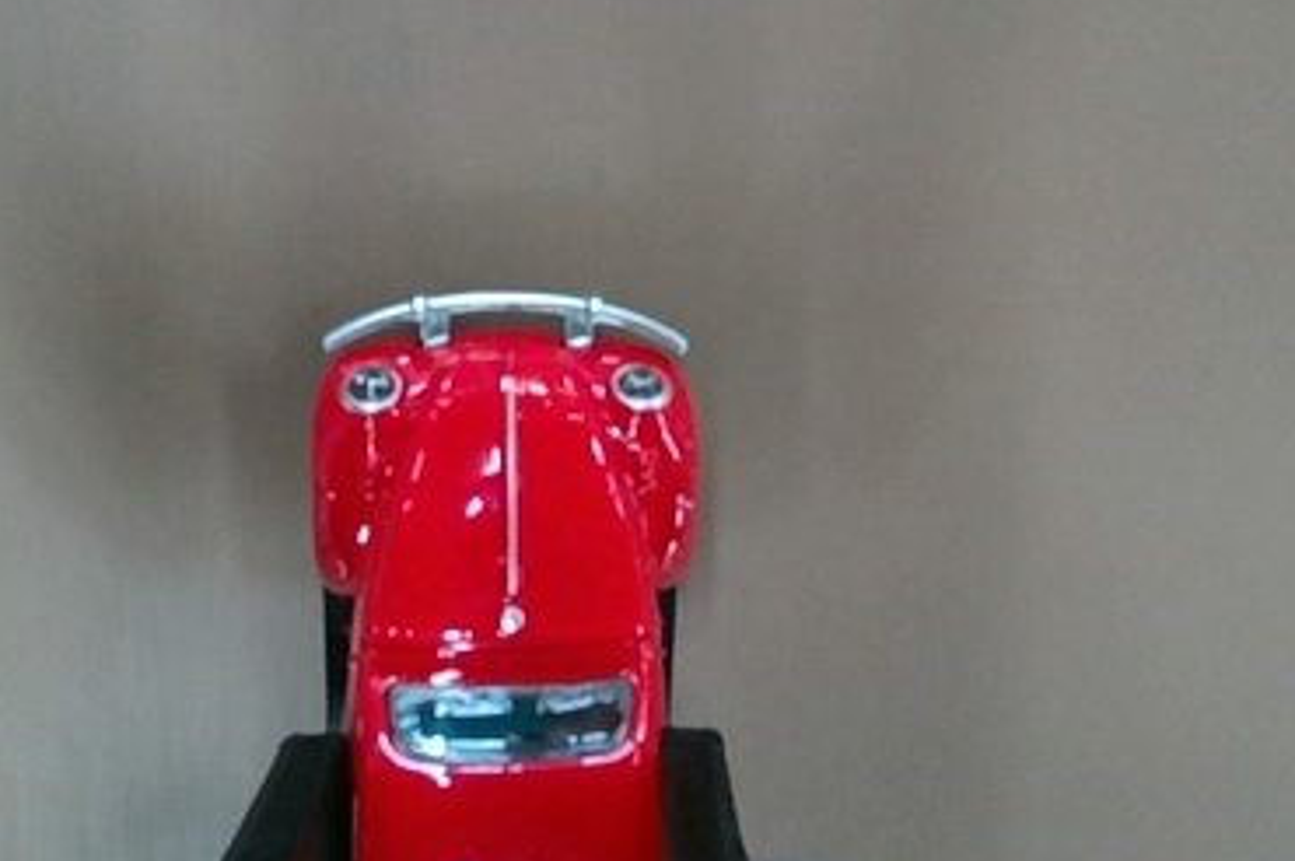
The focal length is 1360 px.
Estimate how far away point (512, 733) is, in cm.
14.4
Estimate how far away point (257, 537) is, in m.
0.165
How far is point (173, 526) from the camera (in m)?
0.163
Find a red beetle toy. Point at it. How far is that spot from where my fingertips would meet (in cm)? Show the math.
Where the fingertips would meet: pixel (503, 808), depth ≈ 16.4 cm
Red beetle toy: pixel (502, 463), depth ≈ 14.9 cm
Forward = object depth − fingertip depth = 14.9 − 16.4 = -1.5 cm
Right of the fingertips ≈ 0.1 cm
Down from the fingertips ≈ -4.4 cm
Straight-line distance = √(forward² + right² + down²) = √((-1.5)² + 0.1² + (-4.4)²) = 4.6 cm
